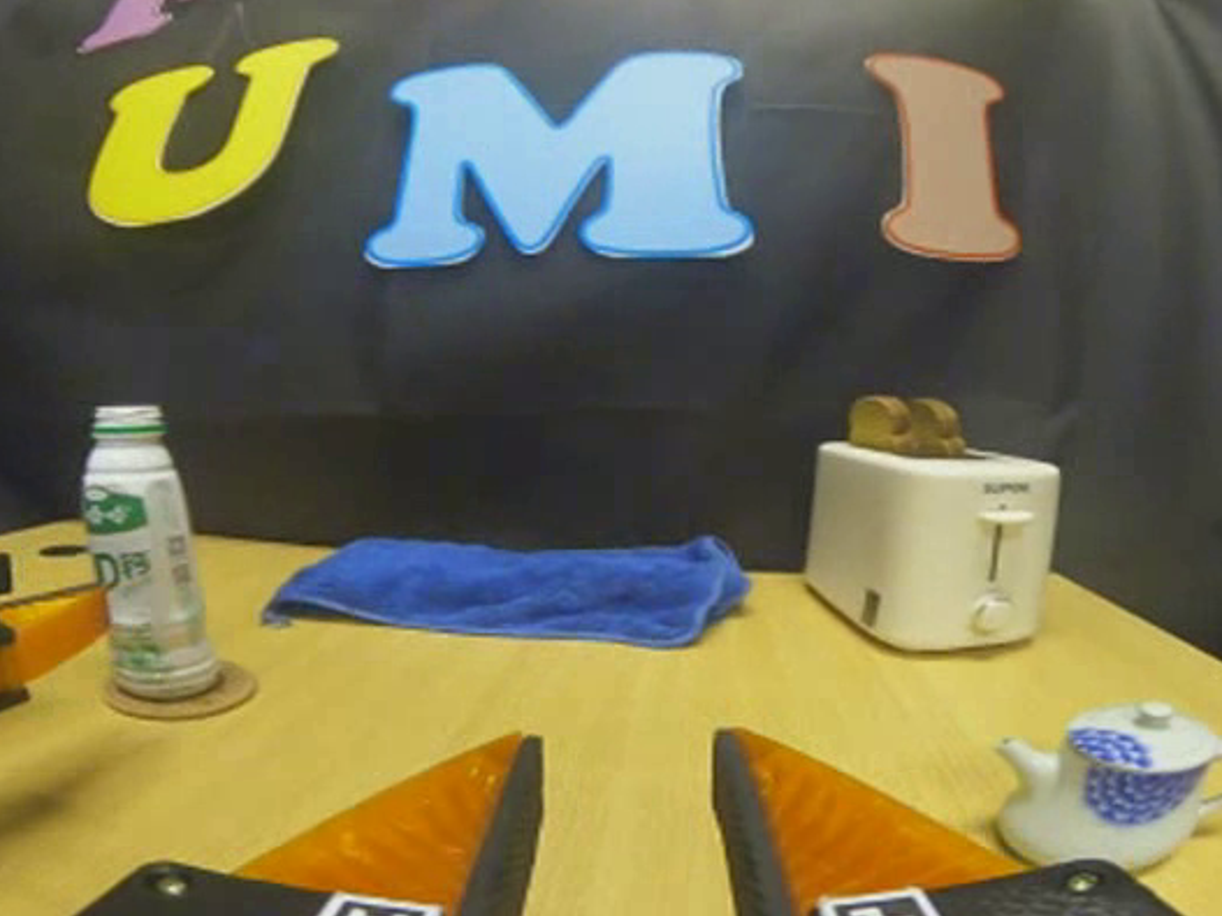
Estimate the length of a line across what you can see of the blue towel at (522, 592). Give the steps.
Physical size ≈ 33.0 cm
Opposite edges: (279, 592), (745, 592)
Size in the image = 745 - 279 = 466 px
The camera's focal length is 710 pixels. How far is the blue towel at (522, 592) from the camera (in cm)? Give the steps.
Distance from the camera = focal length × physical size / size in the image = 710 × 33.0 / 466 = 50.3 cm
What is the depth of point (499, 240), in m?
0.62
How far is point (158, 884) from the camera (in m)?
0.07
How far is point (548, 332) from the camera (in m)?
0.63
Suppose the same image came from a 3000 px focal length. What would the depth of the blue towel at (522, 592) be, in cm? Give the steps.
Distance from the camera = focal length × physical size / size in the image = 3000 × 33.0 / 466 = 212.4 cm
